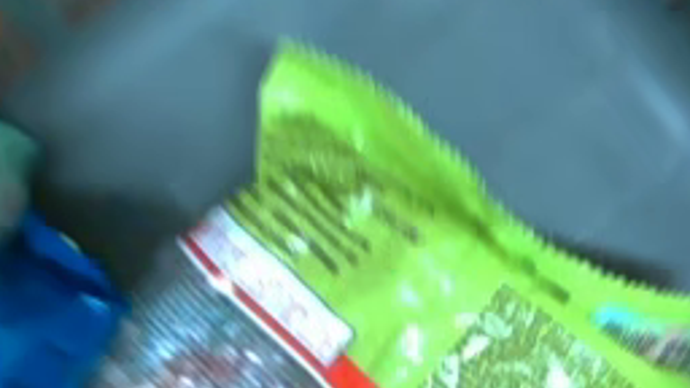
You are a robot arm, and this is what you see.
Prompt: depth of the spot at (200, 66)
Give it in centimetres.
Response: 25.2 centimetres.

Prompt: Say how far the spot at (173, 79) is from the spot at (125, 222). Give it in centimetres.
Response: 4.4 centimetres.

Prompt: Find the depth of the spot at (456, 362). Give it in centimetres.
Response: 21.3 centimetres.

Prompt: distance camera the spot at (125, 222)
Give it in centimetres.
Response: 24.8 centimetres.

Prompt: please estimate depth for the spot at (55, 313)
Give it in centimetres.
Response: 21.9 centimetres.

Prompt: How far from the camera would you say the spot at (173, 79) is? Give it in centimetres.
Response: 25.1 centimetres.

